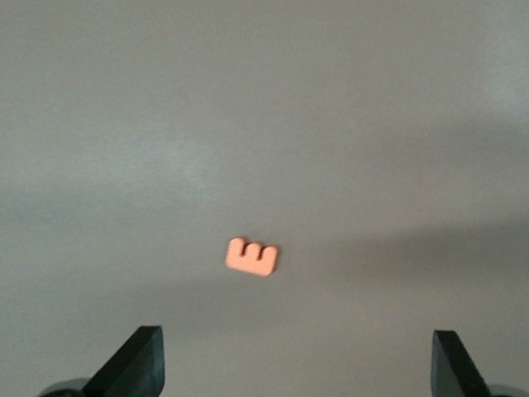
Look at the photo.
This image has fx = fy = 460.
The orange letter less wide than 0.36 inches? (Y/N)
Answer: N.
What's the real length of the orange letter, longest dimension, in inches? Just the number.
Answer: 1.4
